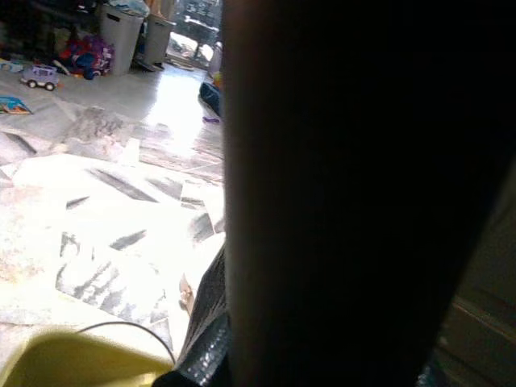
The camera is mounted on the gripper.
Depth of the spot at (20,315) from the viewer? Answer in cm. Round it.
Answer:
84 cm
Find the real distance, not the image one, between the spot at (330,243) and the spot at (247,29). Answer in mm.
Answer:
41 mm
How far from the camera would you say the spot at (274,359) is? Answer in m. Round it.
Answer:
0.07 m
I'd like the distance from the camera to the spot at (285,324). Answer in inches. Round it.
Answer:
3 in
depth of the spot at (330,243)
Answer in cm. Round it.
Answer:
6 cm
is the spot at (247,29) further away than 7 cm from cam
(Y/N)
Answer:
N
